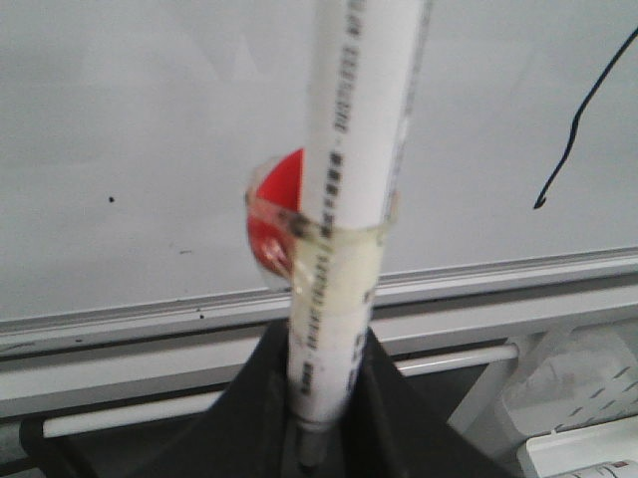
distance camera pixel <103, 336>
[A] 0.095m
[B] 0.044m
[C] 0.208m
C
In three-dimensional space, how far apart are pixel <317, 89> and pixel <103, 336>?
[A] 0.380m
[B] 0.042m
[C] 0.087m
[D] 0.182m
D
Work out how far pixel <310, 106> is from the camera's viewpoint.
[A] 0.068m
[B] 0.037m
A
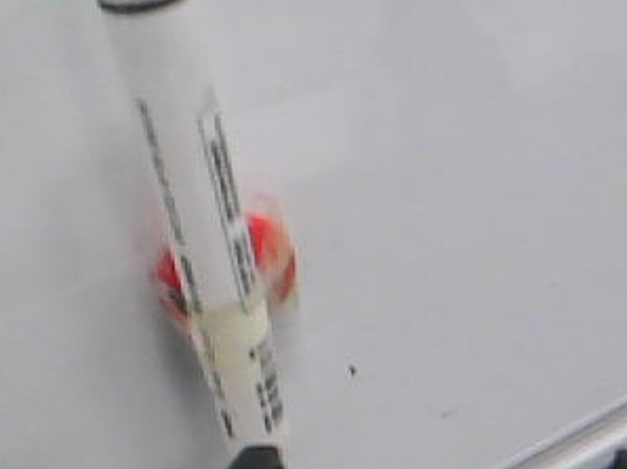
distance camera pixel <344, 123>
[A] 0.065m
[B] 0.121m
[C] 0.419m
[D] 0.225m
D
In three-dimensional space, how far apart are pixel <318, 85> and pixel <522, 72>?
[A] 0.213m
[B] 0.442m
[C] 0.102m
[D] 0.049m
D
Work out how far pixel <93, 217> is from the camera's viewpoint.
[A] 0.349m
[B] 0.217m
B
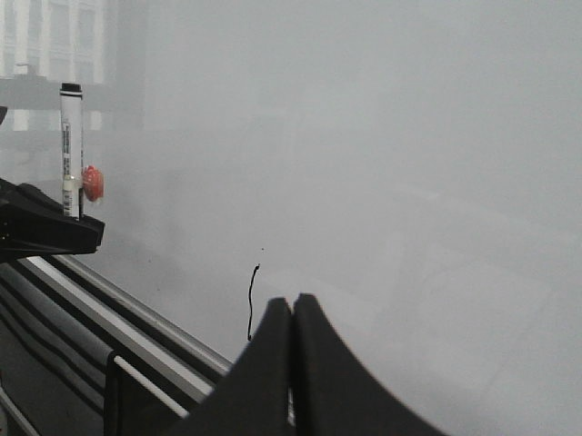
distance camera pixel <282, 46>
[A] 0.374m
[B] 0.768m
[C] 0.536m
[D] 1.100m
A
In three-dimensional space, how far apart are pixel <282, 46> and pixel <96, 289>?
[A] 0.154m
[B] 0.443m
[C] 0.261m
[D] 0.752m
B
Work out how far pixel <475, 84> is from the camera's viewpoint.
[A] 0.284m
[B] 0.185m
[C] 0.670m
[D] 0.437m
A
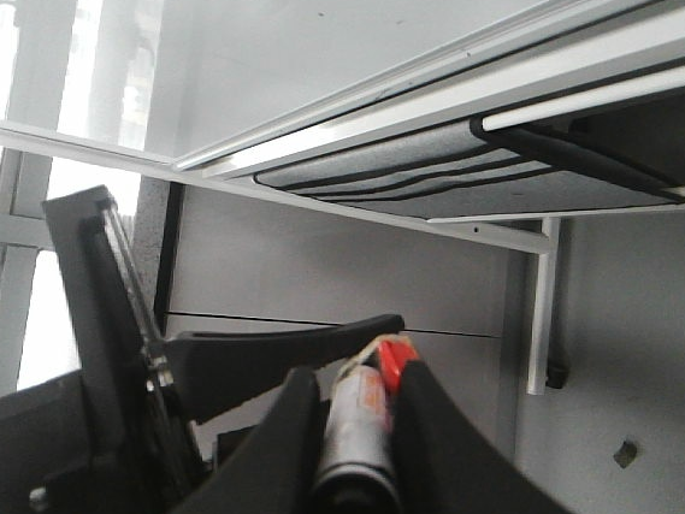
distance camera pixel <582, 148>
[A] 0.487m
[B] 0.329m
A
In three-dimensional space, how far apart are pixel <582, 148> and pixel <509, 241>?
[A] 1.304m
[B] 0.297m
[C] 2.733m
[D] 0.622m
D
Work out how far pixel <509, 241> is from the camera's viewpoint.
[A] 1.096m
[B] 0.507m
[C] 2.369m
A
